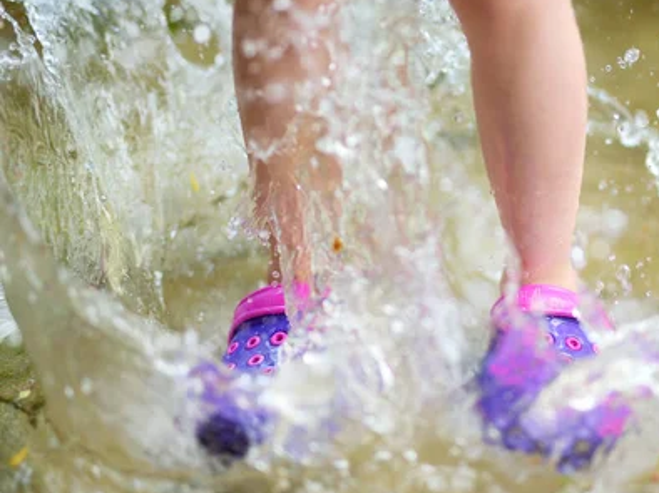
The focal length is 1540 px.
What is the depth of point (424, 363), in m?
1.04
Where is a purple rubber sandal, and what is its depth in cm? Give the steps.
Location: (537, 370)
Edges: (521, 288), (569, 470)
Size in pixels = √((569 - 521)² + (470 - 288)²) = 188 px
True size ≈ 12.6 cm
Depth = focal length × true size / size in pixels = 1540 × 12.6 / 188 = 103.2 cm
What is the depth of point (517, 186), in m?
1.16
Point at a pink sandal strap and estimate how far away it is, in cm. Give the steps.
Location: (546, 303)
Edges: (497, 301), (604, 311)
Size in pixels = √((604 - 497)² + (311 - 301)²) = 107 px
True size ≈ 8.0 cm
Depth = focal length × true size / size in pixels = 1540 × 8.0 / 107 = 115.1 cm
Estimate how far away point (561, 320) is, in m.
1.13
